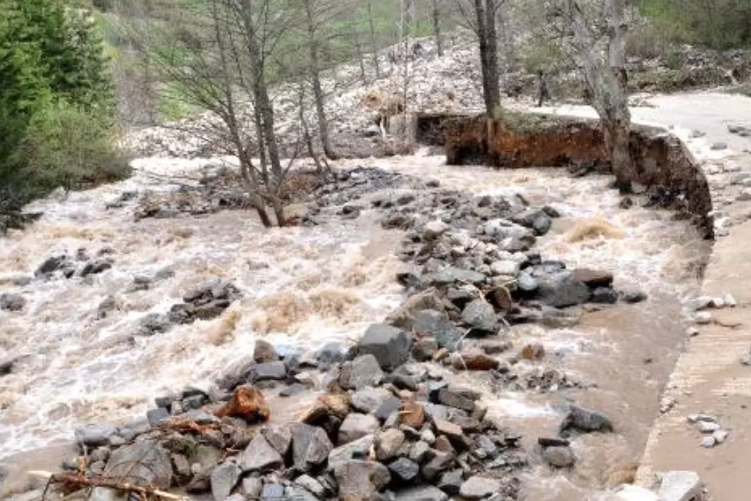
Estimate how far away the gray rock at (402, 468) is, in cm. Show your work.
Edge pixels: (388, 469), (420, 469)
Physical span ≈ 21.0 cm
Span in pixels = 420 - 388 = 32 px
Focal length ≈ 750 px
Distance from the camera = focal length * physical span / span in pixels = 750 * 21.0 / 32 = 492.2 cm
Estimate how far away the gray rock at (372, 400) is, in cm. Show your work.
Edge pixels: (352, 392), (393, 397)
Physical span ≈ 33.0 cm
Span in pixels = sqrt((393 - 352)^2 + (397 - 392)^2) = 41 px
Distance from the camera = focal length * physical span / span in pixels = 750 * 33.0 / 41 = 603.7 cm
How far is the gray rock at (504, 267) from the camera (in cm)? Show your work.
Edge pixels: (490, 267), (519, 268)
Physical span ≈ 37.5 cm
Span in pixels = sqrt((519 - 490)^2 + (268 - 267)^2) = 29 px
Distance from the camera = focal length * physical span / span in pixels = 750 * 37.5 / 29 = 969.8 cm
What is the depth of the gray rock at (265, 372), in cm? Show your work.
Edge pixels: (248, 373), (287, 370)
Physical span ≈ 37.0 cm
Span in pixels = sqrt((287 - 248)^2 + (373 - 370)^2) = 39 px
Distance from the camera = focal length * physical span / span in pixels = 750 * 37.0 / 39 = 711.5 cm
